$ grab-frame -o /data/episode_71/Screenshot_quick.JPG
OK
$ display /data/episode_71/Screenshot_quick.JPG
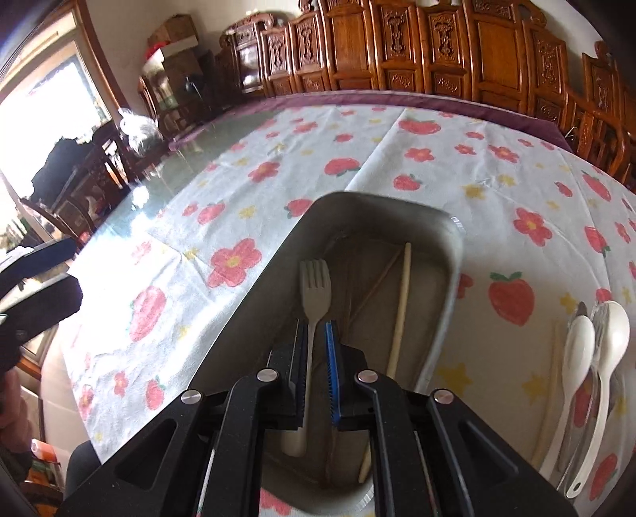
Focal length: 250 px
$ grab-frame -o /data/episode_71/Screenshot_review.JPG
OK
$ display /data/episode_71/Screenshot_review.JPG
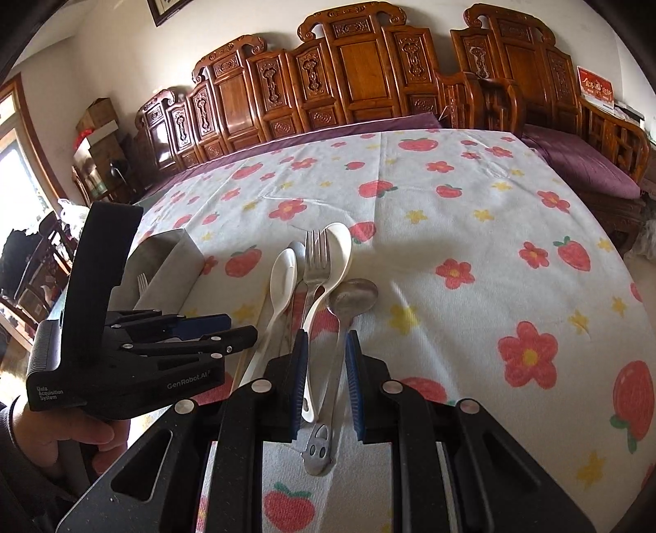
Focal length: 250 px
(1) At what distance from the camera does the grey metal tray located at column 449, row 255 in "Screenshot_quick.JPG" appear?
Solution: 0.172 metres
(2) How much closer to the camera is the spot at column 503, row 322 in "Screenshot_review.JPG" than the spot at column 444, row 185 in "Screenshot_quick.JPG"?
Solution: 0.097 metres
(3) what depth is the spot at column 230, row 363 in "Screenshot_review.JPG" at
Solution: 0.199 metres
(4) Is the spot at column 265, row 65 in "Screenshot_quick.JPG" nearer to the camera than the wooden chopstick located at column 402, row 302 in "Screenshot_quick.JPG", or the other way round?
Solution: The wooden chopstick located at column 402, row 302 in "Screenshot_quick.JPG"
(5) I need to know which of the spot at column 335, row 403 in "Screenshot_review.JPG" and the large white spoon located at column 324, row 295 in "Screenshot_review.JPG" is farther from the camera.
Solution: The large white spoon located at column 324, row 295 in "Screenshot_review.JPG"
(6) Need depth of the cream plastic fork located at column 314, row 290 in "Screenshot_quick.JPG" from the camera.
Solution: 0.197 metres
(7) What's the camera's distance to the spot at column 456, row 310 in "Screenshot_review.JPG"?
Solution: 0.179 metres
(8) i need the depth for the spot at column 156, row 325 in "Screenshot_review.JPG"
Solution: 0.166 metres
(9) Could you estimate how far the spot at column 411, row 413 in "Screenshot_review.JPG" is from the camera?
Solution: 0.066 metres
